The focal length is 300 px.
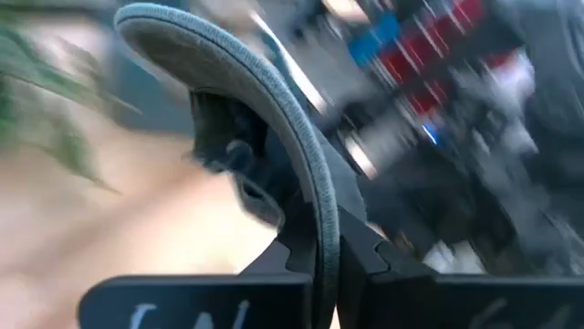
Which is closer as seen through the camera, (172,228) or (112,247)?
(112,247)

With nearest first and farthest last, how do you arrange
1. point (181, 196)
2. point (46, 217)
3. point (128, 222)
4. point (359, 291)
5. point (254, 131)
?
1. point (359, 291)
2. point (254, 131)
3. point (46, 217)
4. point (128, 222)
5. point (181, 196)

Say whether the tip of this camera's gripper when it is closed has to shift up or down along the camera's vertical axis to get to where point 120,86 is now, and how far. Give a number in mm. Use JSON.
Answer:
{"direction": "up", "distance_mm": 106}

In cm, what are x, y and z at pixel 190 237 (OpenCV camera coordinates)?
(-13.1, 8.7, 36.9)

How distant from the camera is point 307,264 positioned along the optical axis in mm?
63

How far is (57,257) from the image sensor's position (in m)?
0.27

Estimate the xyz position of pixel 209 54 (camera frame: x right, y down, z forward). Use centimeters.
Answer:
(-2.5, -3.3, 8.6)

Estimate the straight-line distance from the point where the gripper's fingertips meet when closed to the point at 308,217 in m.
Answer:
0.02

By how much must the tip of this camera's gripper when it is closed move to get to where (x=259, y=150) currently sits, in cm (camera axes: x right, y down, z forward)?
(-2.5, -2.6, 1.4)

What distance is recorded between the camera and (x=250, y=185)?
12.2 centimetres

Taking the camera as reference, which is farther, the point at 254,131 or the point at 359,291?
the point at 254,131

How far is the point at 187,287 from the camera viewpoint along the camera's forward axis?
0.113 feet

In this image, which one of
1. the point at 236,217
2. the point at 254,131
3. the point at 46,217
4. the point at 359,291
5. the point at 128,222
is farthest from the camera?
the point at 236,217

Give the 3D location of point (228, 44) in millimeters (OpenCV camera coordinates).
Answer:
(-18, -33, 78)

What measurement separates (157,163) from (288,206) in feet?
1.07

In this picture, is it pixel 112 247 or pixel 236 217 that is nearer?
pixel 112 247

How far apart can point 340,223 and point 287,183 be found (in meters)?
0.04

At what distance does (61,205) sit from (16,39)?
15.2cm

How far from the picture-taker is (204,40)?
8.0cm

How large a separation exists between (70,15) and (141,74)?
0.706 feet

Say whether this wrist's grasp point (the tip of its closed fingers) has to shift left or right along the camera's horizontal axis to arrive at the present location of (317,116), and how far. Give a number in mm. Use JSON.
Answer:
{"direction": "right", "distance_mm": 43}

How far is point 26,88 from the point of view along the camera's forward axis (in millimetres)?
242

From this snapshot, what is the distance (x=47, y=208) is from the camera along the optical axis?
0.28 m

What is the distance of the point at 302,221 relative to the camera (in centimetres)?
8.8

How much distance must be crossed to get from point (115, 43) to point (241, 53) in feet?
0.93

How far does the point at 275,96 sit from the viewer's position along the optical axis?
7.8 cm

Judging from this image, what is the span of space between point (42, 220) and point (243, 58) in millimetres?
307
